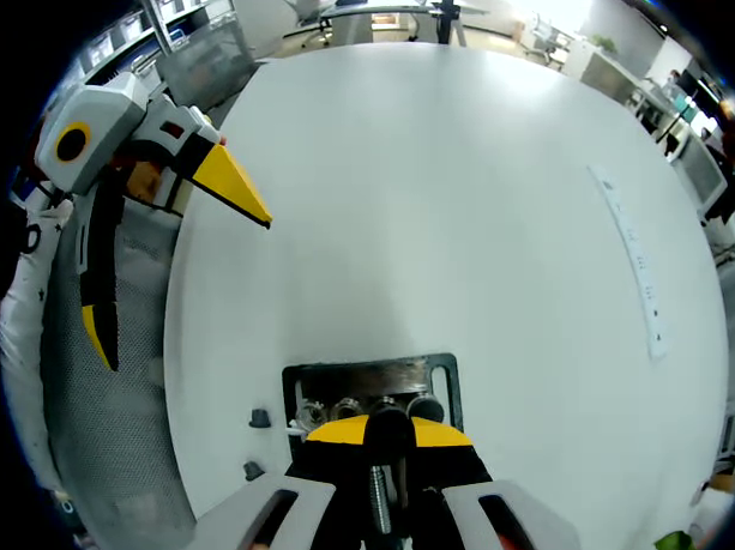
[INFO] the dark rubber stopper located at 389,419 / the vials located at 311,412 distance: 2.2 inches.
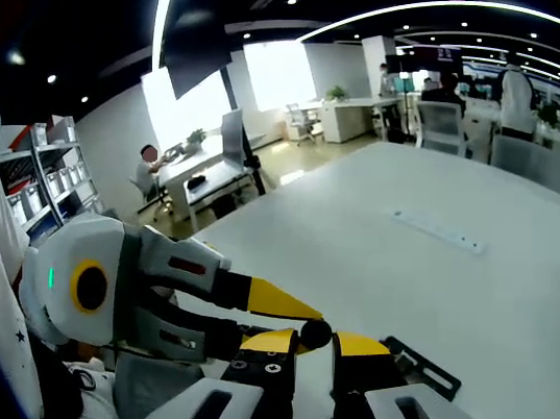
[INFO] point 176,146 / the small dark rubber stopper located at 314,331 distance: 148.2 inches.
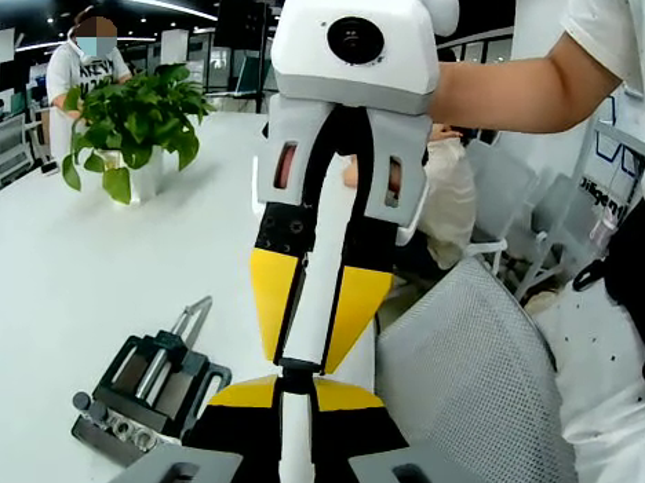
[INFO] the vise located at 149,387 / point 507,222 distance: 50.9 inches.
